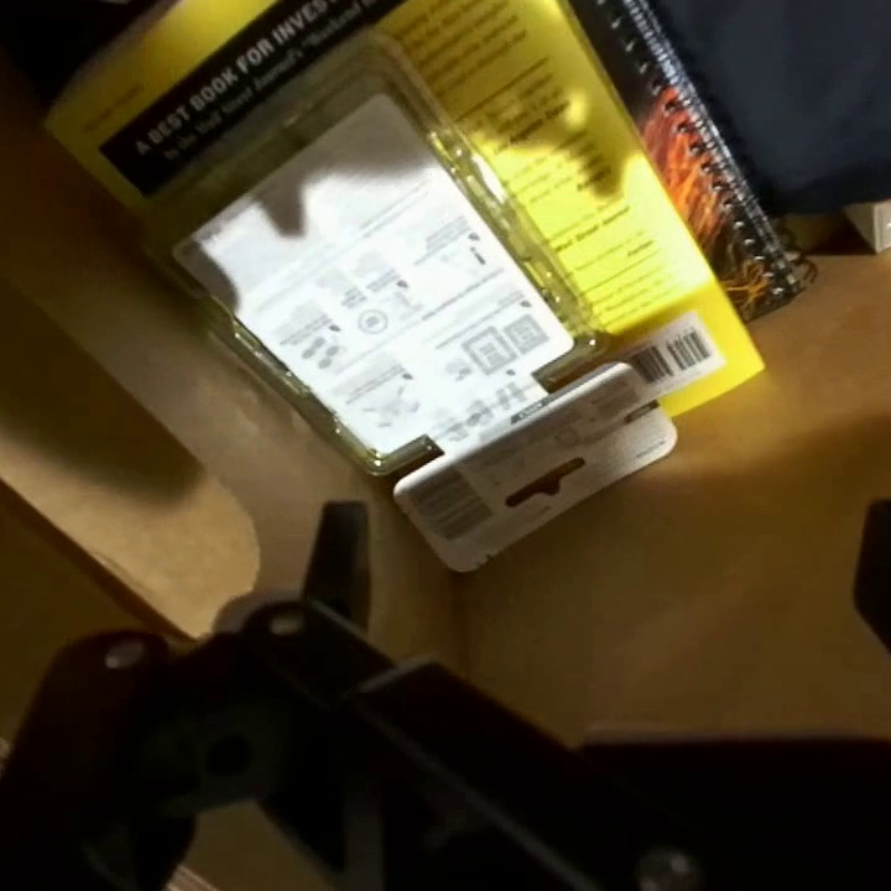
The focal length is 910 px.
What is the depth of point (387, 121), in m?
0.27
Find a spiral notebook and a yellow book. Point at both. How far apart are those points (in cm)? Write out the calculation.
Spiral notebook: at (699, 161), depth ~ 29.7 cm
Yellow book: at (543, 136), depth ~ 27.6 cm
Difference in the image plane ~ 5.3 cm
Depth difference = 29.7 - 27.6 = 2.1 cm
Total distance = sqrt(difference in the image plane**2 + depth difference**2) = sqrt(5.3**2 + 2.1**2) = 5.7 cm
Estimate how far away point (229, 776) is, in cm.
11.5
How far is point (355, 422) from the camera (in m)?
0.31
